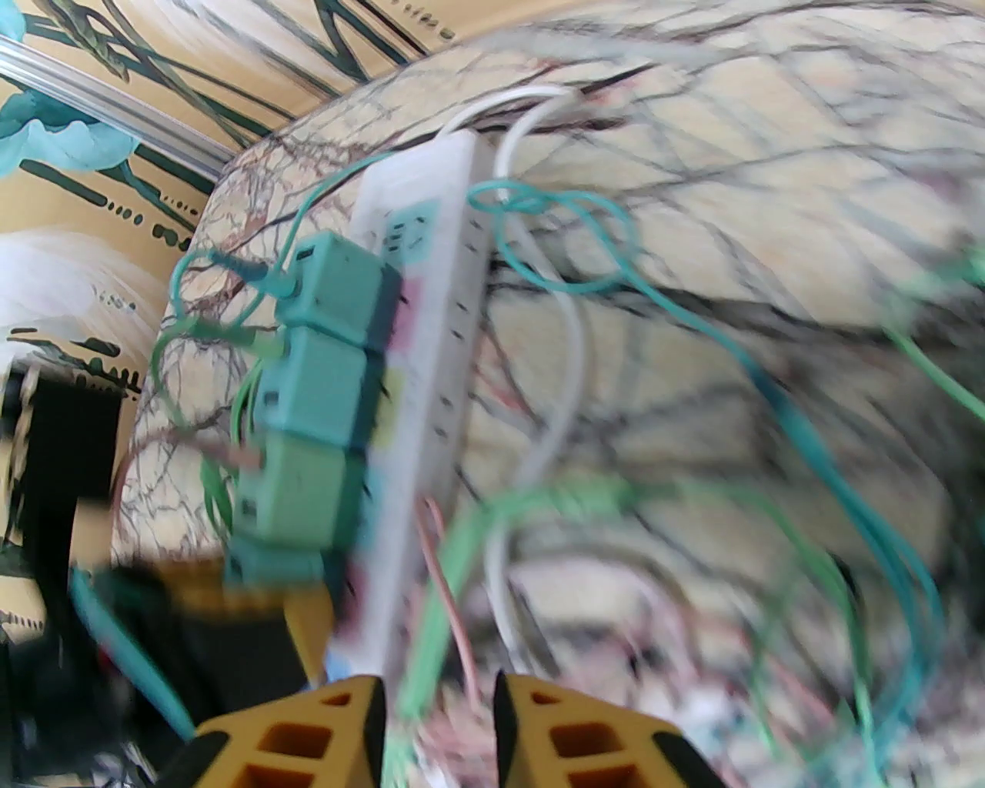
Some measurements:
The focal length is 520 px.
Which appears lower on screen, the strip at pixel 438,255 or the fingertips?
The fingertips.

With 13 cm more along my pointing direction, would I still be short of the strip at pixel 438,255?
Yes.

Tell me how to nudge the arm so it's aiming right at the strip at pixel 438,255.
0.5 cm left; 4.0 cm up.

